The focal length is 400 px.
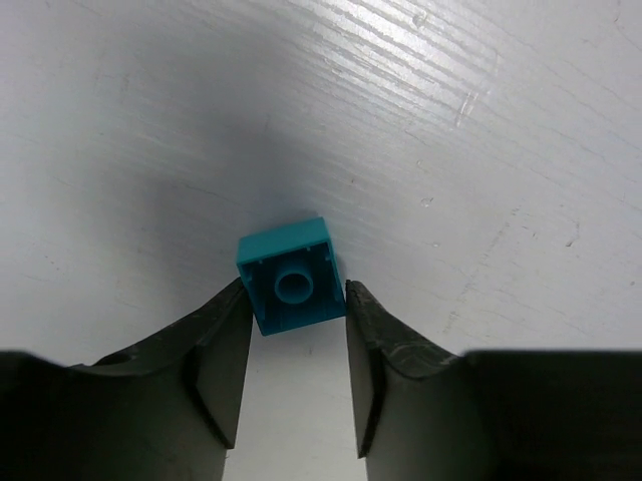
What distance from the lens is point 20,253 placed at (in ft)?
0.474

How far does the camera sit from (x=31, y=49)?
115 mm

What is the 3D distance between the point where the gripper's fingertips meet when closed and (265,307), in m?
0.014

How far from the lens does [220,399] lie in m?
0.103

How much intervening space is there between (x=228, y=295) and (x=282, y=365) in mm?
70

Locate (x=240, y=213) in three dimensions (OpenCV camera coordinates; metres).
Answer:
(-0.027, -0.011, 0.145)

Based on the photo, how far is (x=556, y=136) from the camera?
142mm

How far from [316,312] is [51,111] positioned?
110 millimetres

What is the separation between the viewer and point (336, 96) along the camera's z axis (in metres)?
0.129

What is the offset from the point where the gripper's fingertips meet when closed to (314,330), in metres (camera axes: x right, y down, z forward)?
(0.006, 0.021, 0.023)

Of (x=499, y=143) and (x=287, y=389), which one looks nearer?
(x=499, y=143)

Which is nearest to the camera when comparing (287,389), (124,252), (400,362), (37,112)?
(400,362)

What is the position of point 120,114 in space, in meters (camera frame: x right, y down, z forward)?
(-0.062, -0.042, 0.126)

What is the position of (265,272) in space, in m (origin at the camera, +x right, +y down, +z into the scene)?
(-0.017, 0.010, 0.143)

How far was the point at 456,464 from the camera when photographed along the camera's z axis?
1.92 inches

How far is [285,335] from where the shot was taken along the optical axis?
173 mm

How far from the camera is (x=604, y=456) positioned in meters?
0.029

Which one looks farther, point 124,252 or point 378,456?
point 124,252

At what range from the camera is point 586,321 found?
185 mm

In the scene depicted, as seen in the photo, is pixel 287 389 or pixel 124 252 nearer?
pixel 124 252

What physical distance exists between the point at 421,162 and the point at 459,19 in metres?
0.046

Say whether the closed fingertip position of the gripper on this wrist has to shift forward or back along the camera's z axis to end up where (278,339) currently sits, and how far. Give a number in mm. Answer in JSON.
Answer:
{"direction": "forward", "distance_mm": 24}

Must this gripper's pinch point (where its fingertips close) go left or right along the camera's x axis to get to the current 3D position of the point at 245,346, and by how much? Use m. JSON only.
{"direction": "left", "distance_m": 0.019}

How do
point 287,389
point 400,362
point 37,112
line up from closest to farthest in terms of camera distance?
point 400,362
point 37,112
point 287,389

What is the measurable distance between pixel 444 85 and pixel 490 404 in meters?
0.117

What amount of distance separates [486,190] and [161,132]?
119mm
